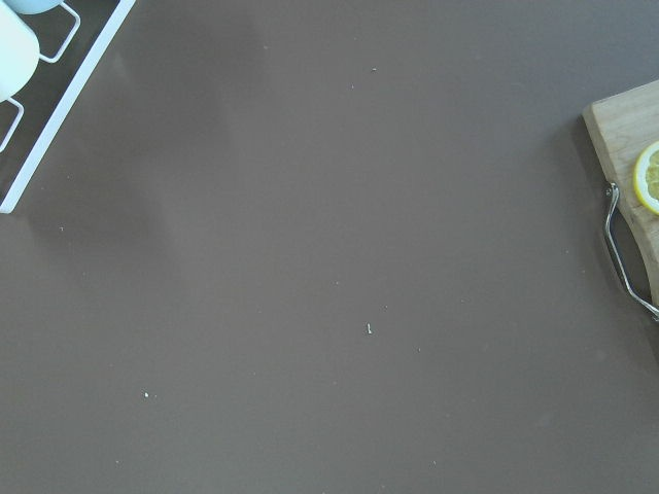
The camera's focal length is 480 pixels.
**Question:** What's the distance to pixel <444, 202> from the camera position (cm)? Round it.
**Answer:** The camera is 37 cm from pixel <444, 202>.

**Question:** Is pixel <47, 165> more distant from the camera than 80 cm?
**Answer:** no

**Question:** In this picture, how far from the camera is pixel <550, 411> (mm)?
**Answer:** Its depth is about 352 mm.

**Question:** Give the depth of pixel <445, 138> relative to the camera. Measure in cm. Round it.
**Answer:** It's 38 cm away.

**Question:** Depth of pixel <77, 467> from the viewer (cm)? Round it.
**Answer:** That's 36 cm.

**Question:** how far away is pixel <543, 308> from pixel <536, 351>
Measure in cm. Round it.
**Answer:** Approximately 3 cm.

